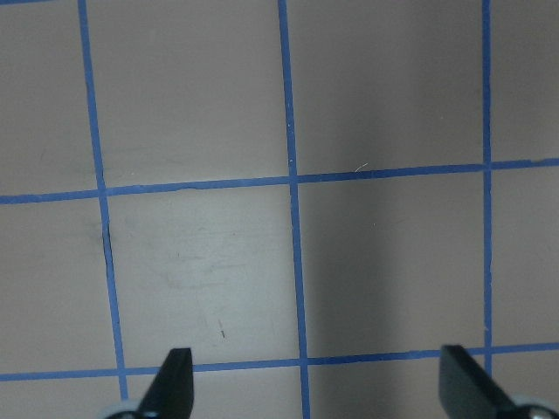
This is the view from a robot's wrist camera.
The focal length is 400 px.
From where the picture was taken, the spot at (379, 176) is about 0.50 m away.
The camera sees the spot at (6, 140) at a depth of 0.50 m.
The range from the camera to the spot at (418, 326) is 0.52 m.
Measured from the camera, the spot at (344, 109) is 0.49 m away.
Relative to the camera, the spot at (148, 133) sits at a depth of 0.50 m.
